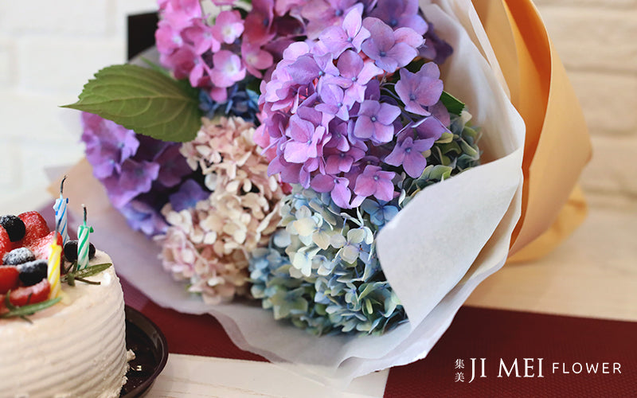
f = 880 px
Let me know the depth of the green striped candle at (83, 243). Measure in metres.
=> The green striped candle at (83, 243) lies at roughly 0.460 metres from the camera.
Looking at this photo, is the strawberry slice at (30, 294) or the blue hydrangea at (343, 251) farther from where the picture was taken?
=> Comparing the strawberry slice at (30, 294) with the blue hydrangea at (343, 251), the object at greater depth is the blue hydrangea.
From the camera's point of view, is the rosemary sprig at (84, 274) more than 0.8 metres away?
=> No.
